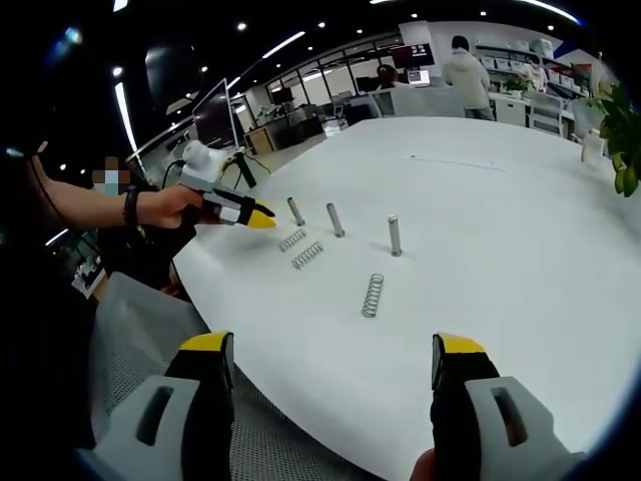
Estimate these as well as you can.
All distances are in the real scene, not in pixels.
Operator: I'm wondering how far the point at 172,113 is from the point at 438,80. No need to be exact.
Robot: approx 638 centimetres
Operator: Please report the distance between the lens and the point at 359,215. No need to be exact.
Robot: Roughly 37 centimetres.
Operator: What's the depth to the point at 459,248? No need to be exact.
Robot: Approximately 25 centimetres.
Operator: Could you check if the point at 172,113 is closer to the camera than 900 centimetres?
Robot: yes
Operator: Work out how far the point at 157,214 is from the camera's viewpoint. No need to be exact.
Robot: It's about 26 centimetres away.
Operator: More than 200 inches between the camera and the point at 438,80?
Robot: no
